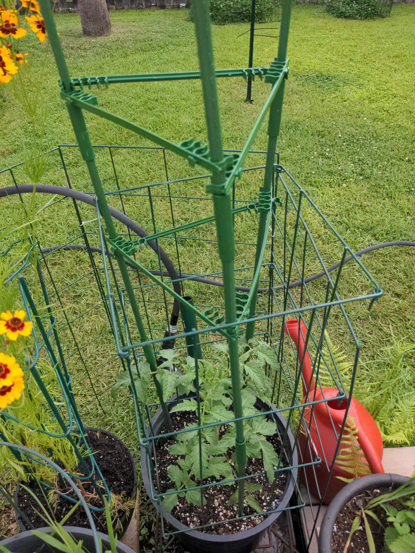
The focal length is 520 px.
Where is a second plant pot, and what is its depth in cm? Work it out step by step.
Pixel: (120, 459)
Edges: (20, 528), (131, 455)
Apparent size = √((131 − 20)² + (528 − 455)²) = 133 px
Actual size ≈ 29.1 cm
Depth = focal length × actual size / apparent size = 520 × 29.1 / 133 = 113.8 cm
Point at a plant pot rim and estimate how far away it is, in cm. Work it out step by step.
Pixel: (222, 536)
Edges: (143, 480), (289, 501)
Apparent size = √((289 − 143)² + (501 − 480)²) = 148 px
Actual size ≈ 27.1 cm
Depth = focal length × actual size / apparent size = 520 × 27.1 / 148 = 95.2 cm
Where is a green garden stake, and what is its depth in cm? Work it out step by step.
Pixel: (189, 327)
Edges: (185, 296), (195, 358)
Apparent size = √((195 − 185)² + (358 − 296)²) = 63 px
Actual size ≈ 12.6 cm
Depth = focal length × actual size / apparent size = 520 × 12.6 / 63 = 104.0 cm
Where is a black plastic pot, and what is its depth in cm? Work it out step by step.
Pixel: (133, 495)
Edges: (16, 516), (136, 472)
Apparent size = √((136 − 16)² + (516 − 472)²) = 128 px
Actual size ≈ 25.8 cm
Depth = focal length × actual size / apparent size = 520 × 25.8 / 128 = 104.8 cm
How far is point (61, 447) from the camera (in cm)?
99.9
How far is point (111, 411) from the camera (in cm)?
137.7
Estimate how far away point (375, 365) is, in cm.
149.3
